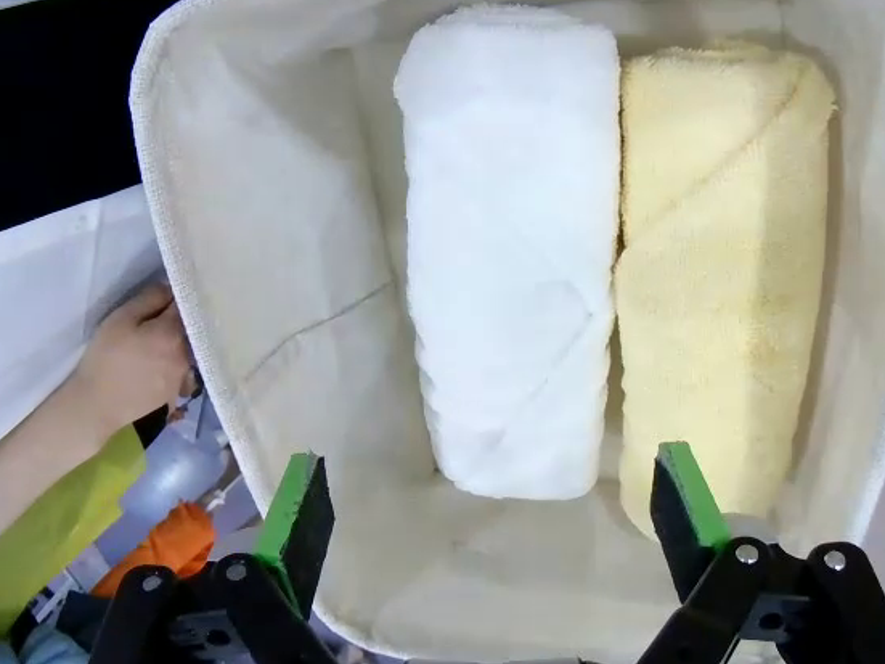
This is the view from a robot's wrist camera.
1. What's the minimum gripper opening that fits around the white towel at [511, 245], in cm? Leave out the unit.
7.9
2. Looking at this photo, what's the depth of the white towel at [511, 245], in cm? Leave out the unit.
20.6
